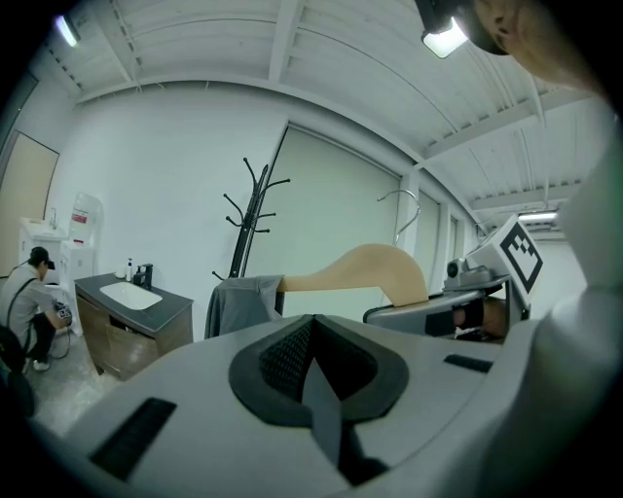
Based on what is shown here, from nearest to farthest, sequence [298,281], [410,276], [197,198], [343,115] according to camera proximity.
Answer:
1. [410,276]
2. [298,281]
3. [197,198]
4. [343,115]

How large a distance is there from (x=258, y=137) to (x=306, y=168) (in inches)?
20.71

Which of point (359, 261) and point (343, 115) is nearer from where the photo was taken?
point (359, 261)

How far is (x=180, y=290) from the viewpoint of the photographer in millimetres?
901

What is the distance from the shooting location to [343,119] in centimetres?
125.6

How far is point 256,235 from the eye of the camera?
47.66 inches

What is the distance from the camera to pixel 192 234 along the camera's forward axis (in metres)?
0.94

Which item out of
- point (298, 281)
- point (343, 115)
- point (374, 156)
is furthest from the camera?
point (374, 156)

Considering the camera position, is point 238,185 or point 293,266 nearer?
point 238,185

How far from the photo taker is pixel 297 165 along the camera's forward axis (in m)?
1.31

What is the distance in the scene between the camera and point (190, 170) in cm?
90.3

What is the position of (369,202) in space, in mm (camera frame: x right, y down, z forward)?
(646, -510, 1563)

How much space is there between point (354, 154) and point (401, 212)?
3.007 ft

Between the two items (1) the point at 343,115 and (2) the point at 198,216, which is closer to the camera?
(2) the point at 198,216

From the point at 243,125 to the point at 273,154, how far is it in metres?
0.40

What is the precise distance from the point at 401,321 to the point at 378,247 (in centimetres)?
7.1

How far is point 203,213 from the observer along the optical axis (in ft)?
3.16

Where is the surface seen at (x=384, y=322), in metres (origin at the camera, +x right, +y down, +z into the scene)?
(0.061, 0.063, 0.108)

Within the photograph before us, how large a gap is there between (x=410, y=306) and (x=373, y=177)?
1.84m

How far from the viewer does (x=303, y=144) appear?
1.32 meters

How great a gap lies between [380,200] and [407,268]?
1710mm

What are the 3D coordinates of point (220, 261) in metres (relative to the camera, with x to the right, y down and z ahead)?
(-0.699, 0.103, 1.012)

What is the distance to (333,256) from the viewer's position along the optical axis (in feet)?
4.64
